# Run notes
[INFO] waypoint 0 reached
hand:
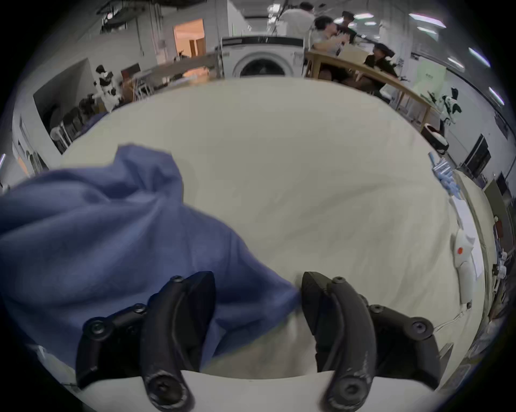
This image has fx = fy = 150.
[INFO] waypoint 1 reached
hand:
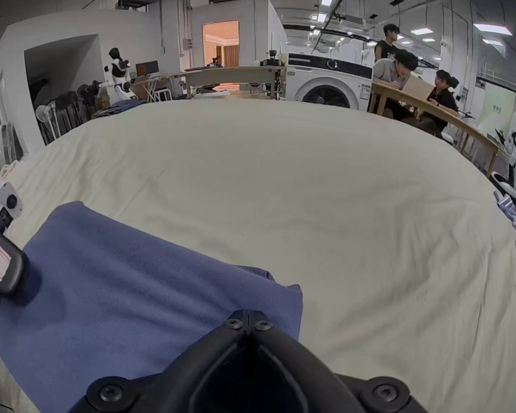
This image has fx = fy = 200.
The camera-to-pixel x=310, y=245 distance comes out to 16.1 cm.
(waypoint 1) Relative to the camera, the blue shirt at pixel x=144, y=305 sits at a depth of 15.2 cm.
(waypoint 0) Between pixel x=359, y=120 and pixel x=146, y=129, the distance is 52.0 cm.
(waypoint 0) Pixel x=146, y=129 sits 27.2 cm from the camera.
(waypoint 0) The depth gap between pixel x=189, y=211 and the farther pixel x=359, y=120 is 14.9 cm.
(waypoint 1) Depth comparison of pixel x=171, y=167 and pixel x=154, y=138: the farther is pixel x=154, y=138.
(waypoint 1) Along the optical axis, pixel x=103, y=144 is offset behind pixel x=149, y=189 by 16.9 cm.
